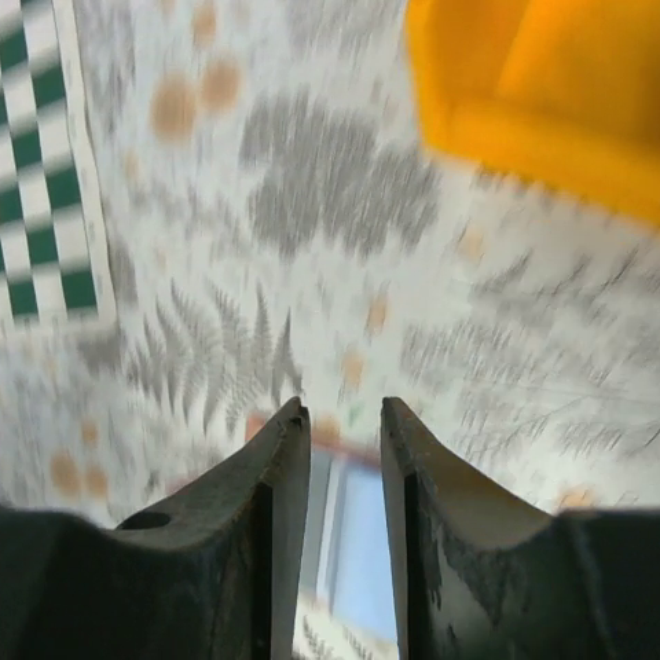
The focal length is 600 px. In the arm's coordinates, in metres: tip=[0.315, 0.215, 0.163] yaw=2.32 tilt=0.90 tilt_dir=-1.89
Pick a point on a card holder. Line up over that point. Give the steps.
Card holder: pixel (351, 530)
Where the gripper would land: (517, 342)
Gap right in the image ≈ -0.087 m
Gap up in the image ≈ -0.109 m
Image right, in the arm's axes = (cos(yaw), sin(yaw)) = (cos(2.32), sin(2.32)) = (-0.681, 0.732)
Image up, in the arm's axes = (-sin(yaw), cos(yaw)) = (-0.732, -0.681)
Move = gap right * image right + gap up * image up = -0.087 * (-0.681, 0.732) + (-0.109) * (-0.732, -0.681) = (0.139, 0.011) m
New position = tip + move = (0.315, 0.215) + (0.139, 0.011) = (0.454, 0.226) m
Distance to move = sqrt(0.139^2 + 0.011^2) = 0.139 m
Lined up already (within 0.02 m)? 0.139 >= 0.02, so no
